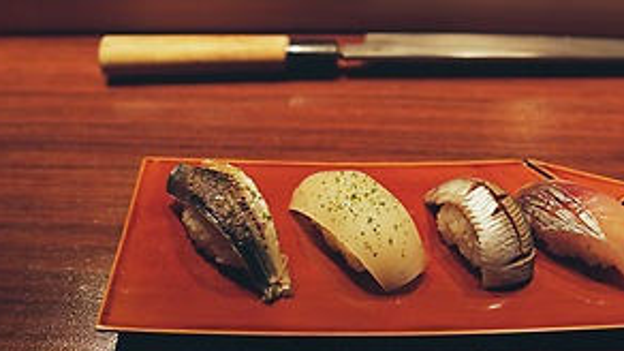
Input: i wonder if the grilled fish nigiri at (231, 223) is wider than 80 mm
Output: No
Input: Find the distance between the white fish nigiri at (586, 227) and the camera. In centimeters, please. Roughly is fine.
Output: Depth: 41 cm.
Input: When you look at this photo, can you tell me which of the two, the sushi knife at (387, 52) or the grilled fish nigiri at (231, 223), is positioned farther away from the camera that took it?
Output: I think the sushi knife.
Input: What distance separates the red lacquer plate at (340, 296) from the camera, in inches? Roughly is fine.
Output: Somewhere near 16 in.
